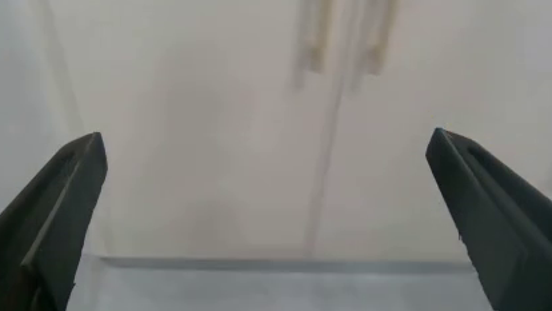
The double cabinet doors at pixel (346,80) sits 64.9 cm from the camera.
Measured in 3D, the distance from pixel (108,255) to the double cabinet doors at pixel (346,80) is 58.0 cm.
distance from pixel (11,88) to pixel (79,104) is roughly 10.9 cm
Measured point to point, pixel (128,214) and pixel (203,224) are 14.1 cm apart.
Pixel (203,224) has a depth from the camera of 82.4 cm.
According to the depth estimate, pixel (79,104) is 63.3 cm from the camera.
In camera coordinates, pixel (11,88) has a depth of 53.4 cm.
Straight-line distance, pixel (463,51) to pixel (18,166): 63.6 cm.
